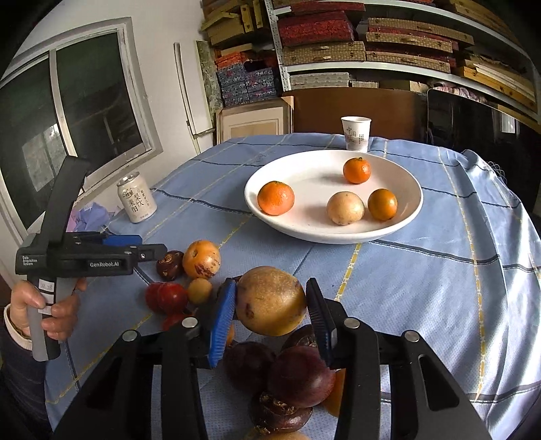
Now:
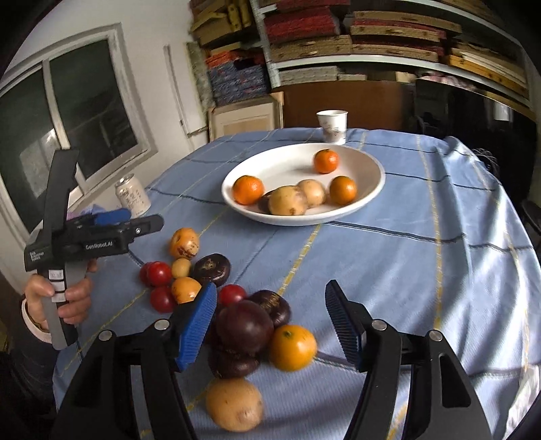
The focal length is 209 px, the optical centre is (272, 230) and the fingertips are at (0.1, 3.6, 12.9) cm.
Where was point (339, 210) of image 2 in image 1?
[385, 227]
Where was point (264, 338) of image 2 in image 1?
[325, 392]
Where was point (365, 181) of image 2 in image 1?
[403, 195]
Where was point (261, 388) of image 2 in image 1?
[311, 435]
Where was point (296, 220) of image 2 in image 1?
[339, 238]
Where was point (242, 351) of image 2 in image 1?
[297, 405]
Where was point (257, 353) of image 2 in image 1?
[314, 405]
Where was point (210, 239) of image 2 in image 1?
[232, 254]
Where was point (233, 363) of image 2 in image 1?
[284, 418]
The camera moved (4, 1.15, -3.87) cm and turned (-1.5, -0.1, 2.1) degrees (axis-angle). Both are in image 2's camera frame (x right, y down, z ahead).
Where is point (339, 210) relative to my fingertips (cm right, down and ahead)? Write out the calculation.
Match in image 1: (385, 227)
Lens distortion: too large to triangulate
Depth by eye: about 21.9 cm
Right of the camera: about 7.4 cm
Down from the camera: about -2.2 cm
Offset = (right, down, depth) - fingertips = (7.4, -2.2, 21.9) - (0.1, 3.6, 12.9) = (7.3, -5.8, 9.0) cm
Is that point where the fingertips would close? no
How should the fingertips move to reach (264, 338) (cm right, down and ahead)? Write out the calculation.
Match in image 1: (325, 392)
Lens distortion: too large to triangulate
Depth by eye: about 12.7 cm
Right of the camera: about -0.5 cm
Down from the camera: about 7.3 cm
Offset = (right, down, depth) - fingertips = (-0.5, 7.3, 12.7) - (0.1, 3.6, 12.9) = (-0.6, 3.7, -0.2) cm
Is that point where the fingertips would close? no
